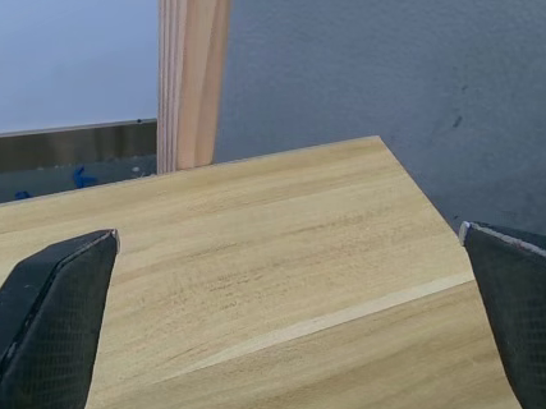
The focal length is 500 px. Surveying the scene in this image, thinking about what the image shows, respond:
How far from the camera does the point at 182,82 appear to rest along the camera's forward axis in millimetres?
237

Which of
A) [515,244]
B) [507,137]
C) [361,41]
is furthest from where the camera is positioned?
[507,137]

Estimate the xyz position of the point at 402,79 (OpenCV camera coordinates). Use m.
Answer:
(0.127, -0.123, 0.493)

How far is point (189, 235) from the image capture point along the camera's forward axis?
0.666ft

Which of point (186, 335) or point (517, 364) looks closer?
point (517, 364)

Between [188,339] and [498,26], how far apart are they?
17.77 inches

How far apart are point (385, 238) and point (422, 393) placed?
66 mm

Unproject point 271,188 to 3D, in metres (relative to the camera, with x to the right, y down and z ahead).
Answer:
(-0.001, -0.008, 0.232)

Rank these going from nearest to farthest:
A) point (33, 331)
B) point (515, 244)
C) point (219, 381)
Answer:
1. point (33, 331)
2. point (515, 244)
3. point (219, 381)

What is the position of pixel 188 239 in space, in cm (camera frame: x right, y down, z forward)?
(-3.4, 1.4, 20.1)

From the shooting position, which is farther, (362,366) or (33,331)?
(362,366)

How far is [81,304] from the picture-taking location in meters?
0.08

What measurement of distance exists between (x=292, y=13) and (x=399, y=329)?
25.3cm

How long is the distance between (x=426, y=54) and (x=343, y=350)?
0.37m

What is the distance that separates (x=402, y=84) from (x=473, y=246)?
0.42 metres

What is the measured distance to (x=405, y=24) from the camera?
0.43 metres

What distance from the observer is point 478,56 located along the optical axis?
0.51m

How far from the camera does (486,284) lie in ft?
0.33

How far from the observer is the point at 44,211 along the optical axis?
0.19 m

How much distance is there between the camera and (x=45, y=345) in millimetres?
69

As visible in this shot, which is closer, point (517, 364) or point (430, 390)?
point (517, 364)

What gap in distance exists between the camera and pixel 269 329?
18.4cm

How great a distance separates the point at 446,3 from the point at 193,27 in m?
0.29
